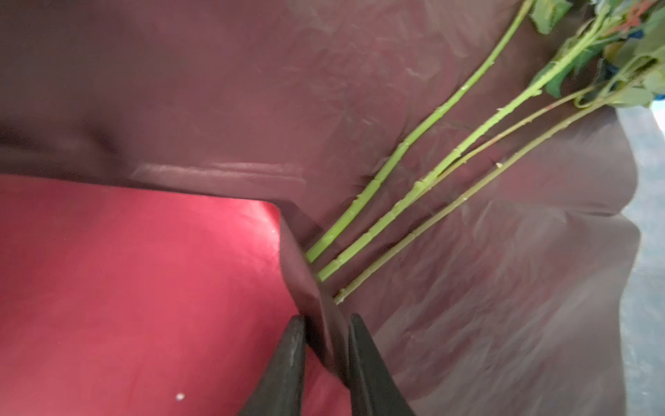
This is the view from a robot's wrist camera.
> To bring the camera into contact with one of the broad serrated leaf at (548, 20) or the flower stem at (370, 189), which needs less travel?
the flower stem
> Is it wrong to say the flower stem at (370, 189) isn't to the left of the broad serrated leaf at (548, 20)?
yes
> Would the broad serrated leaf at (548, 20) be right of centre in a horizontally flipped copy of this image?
no
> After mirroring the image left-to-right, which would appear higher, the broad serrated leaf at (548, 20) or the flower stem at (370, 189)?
the broad serrated leaf
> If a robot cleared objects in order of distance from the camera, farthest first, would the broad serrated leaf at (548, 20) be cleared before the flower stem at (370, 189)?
yes
